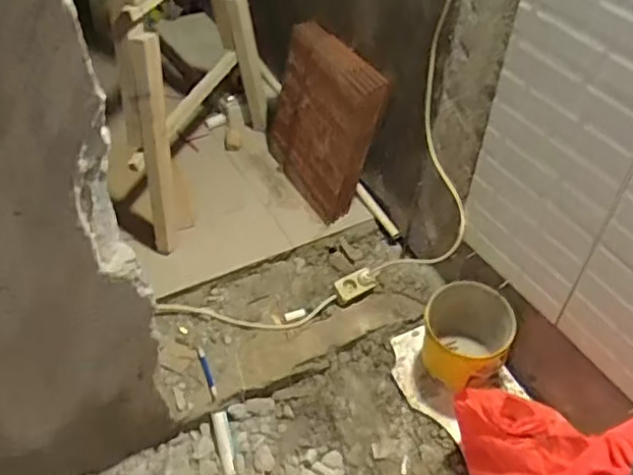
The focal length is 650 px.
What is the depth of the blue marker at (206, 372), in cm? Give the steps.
Opposite edges: (199, 346), (215, 397)
Real size parallel to the image plane ~ 12.2 cm
Size in pixels = sqrt((215 - 199)**2 + (397 - 346)**2) = 53 px
Distance from the camera = focal length * real size / size in pixels = 650 * 12.2 / 53 = 149.6 cm
